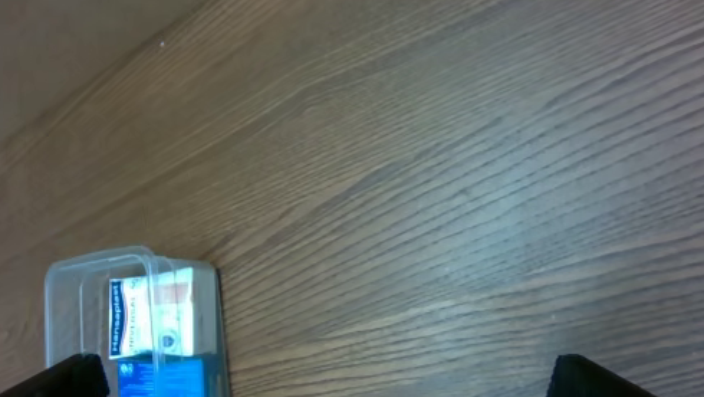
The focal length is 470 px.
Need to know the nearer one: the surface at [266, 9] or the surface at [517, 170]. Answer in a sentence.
The closer one is the surface at [517, 170].
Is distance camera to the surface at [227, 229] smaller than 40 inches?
yes
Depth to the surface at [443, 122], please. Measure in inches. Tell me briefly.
15.3 inches.
